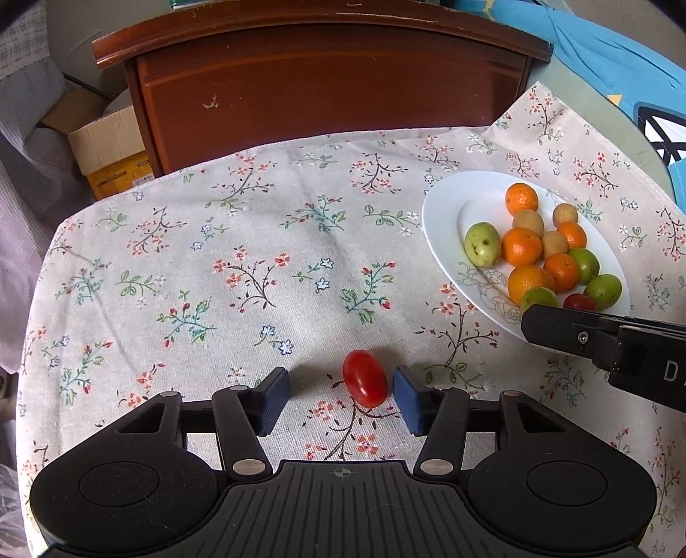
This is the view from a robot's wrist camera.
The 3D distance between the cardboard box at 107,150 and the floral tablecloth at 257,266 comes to 331 millimeters.
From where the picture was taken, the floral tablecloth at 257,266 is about 216 millimeters away.
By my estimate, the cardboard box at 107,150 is 314 millimeters from the camera.
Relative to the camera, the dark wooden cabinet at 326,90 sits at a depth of 267 millimeters.
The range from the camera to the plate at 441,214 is 243 millimeters.
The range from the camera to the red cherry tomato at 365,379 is 156 millimeters.
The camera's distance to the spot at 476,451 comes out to 143 millimeters.
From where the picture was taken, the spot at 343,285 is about 210 millimeters away.
